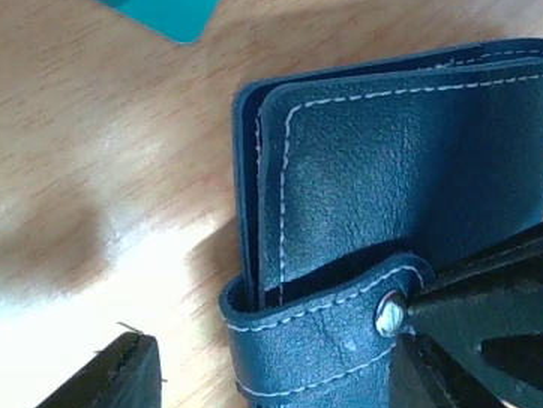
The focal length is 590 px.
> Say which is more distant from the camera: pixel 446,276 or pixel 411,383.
Between pixel 446,276 and pixel 411,383, the object deeper in the scene is pixel 446,276.
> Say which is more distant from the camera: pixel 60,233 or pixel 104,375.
Between pixel 60,233 and pixel 104,375, the object deeper in the scene is pixel 60,233.
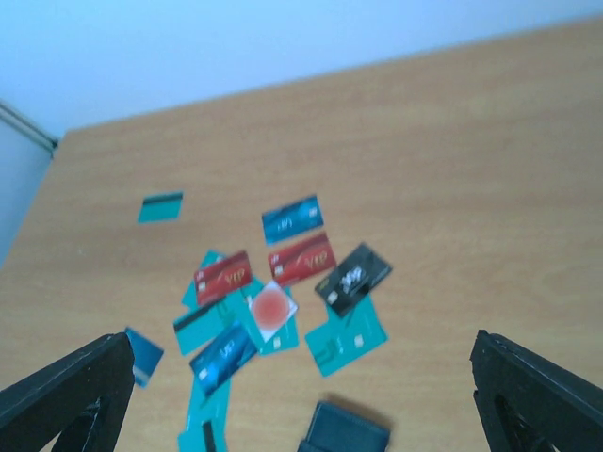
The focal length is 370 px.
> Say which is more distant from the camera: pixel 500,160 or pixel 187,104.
Between pixel 500,160 and pixel 187,104, the object deeper in the scene is pixel 187,104.
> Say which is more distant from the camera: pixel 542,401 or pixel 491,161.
Between pixel 542,401 and pixel 491,161, the object deeper in the scene is pixel 491,161.
